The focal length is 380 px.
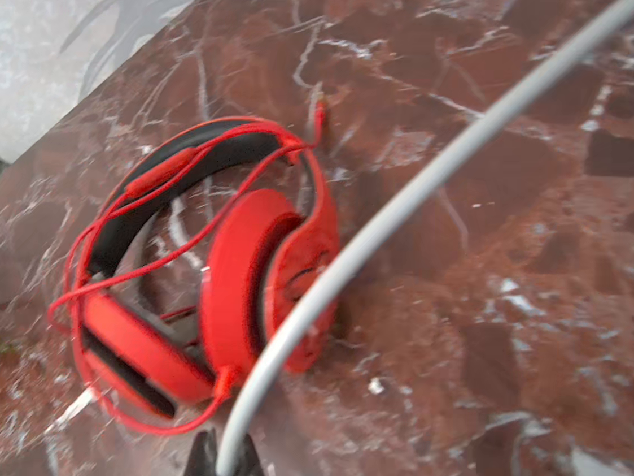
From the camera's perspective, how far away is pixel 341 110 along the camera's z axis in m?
0.29

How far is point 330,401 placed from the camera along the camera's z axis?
7.72 inches

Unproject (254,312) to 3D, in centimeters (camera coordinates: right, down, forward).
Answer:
(-2.6, 2.8, 15.2)

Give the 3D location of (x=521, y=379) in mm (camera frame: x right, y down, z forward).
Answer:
(79, 53, 183)

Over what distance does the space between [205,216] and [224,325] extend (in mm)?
150

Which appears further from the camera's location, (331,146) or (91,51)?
(91,51)

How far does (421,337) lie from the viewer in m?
0.20

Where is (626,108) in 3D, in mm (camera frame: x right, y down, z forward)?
(142, -59, 227)

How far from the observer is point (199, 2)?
0.46 m

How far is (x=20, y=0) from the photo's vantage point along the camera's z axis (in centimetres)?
40.7

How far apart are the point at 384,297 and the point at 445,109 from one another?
0.12m

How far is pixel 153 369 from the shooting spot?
154 mm

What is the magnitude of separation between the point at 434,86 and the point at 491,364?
0.16 metres

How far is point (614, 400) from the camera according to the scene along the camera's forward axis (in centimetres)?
17.3

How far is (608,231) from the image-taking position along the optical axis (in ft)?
0.66

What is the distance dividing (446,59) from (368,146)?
75mm

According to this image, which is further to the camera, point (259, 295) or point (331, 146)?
point (331, 146)

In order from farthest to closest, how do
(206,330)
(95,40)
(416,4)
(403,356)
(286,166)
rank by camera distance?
(95,40)
(416,4)
(286,166)
(403,356)
(206,330)

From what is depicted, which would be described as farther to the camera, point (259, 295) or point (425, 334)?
point (425, 334)

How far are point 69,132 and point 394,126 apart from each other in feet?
1.32

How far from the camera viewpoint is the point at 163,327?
157 millimetres

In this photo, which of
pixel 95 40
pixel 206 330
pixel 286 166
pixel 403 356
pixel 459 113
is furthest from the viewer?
pixel 95 40

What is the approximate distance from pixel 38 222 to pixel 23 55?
256 millimetres
